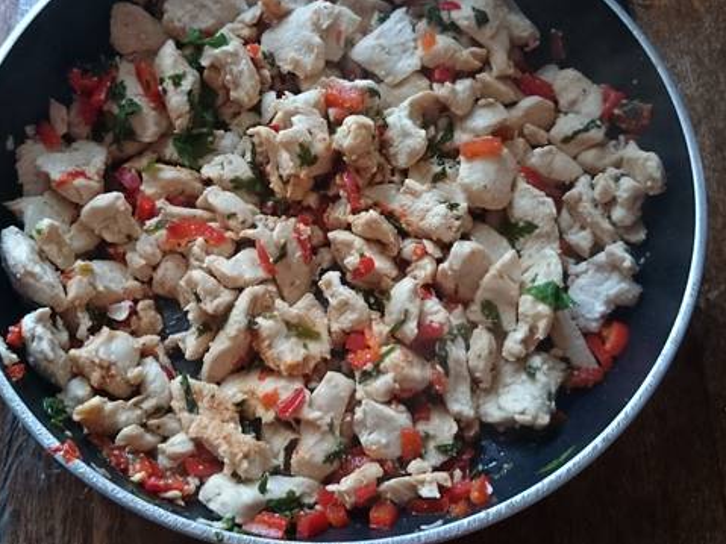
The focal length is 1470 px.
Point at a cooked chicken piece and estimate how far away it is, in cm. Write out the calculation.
Pixel: (309, 38)
Edge pixels: (273, 56), (355, 14)
Apparent size = √((355 - 273)² + (56 - 14)²) = 92 px
Real size ≈ 3.8 cm
Distance from the camera = focal length · real size / apparent size = 1470 · 3.8 / 92 = 60.7 cm
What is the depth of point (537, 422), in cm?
55.1
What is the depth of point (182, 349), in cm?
57.9
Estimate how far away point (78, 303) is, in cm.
56.9
